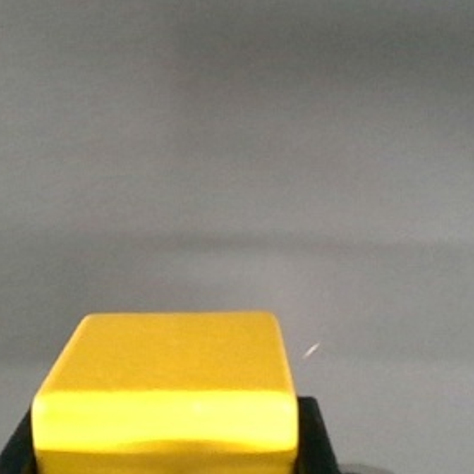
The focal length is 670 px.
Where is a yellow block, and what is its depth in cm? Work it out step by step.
Pixel: (164, 413)
Endpoints: (38, 463), (294, 463)
Apparent size = 294 - 38 = 256 px
Real size: about 4.8 cm
Depth = focal length * real size / apparent size = 670 * 4.8 / 256 = 12.6 cm
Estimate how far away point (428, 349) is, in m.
0.294
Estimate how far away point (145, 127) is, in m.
0.270
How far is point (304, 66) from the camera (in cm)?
26.3
